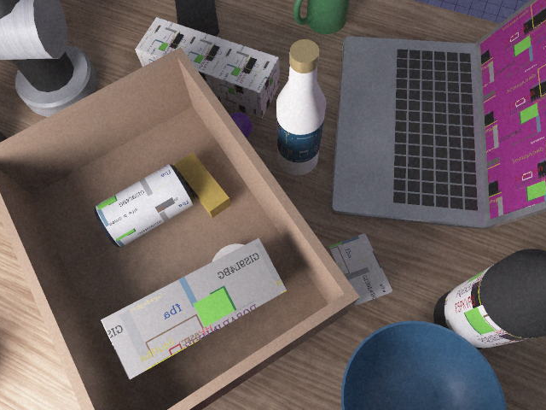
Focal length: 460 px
The bottle @ column 525, row 295 lies at roughly 399 mm from the camera.
A straight line from the bottle @ column 525, row 295 to the card @ column 361, row 267 would be 243 mm long.
As the crow flies, the spot at pixel column 137, row 164 to the laptop @ column 477, row 120 is 506 mm.
The laptop @ column 477, row 120 sits 690 mm from the camera.
The card @ column 361, row 267 sits 623 mm from the camera.
From the viewpoint of this photo, the spot at pixel column 316, row 266 is 540 mm away.
